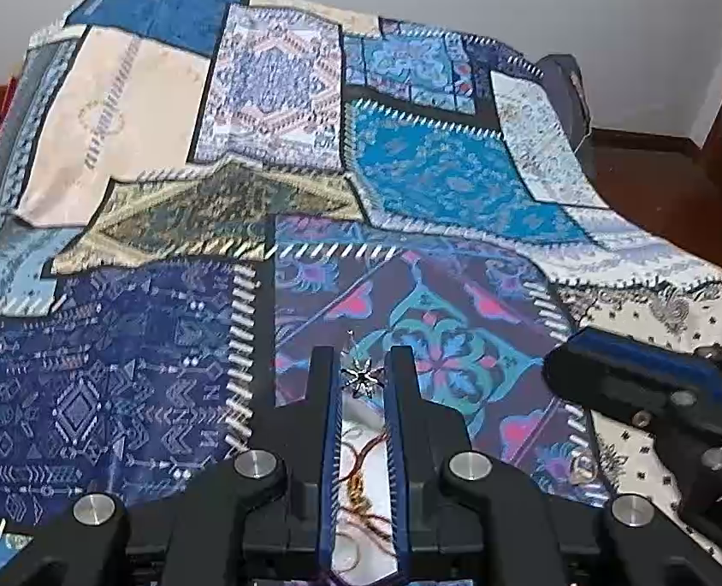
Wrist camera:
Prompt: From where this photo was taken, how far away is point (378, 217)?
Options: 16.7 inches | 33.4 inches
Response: 16.7 inches

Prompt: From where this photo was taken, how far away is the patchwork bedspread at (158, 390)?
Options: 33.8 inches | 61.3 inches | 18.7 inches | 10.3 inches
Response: 10.3 inches

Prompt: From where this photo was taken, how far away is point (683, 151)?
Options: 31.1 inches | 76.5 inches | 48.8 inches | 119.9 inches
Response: 76.5 inches

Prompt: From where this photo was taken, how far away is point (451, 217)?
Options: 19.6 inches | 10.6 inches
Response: 19.6 inches

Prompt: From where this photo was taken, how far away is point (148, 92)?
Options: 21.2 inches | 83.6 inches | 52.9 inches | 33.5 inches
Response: 21.2 inches

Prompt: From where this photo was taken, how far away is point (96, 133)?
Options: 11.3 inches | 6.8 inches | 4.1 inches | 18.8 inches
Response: 18.8 inches

